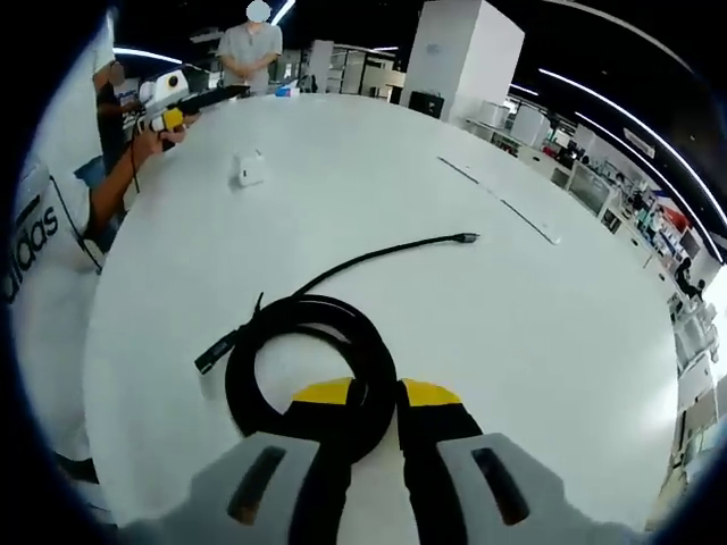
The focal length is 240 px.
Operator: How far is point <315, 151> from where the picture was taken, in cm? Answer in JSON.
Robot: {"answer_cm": 36.3}
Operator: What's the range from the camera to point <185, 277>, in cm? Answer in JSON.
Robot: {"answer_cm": 14.4}
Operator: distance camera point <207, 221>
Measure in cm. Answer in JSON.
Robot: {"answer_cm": 19.3}
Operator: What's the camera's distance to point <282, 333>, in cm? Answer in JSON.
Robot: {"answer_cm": 13.4}
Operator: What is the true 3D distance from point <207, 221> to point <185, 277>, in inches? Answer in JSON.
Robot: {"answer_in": 3.0}
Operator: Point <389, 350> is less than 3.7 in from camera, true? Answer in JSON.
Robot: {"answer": false}
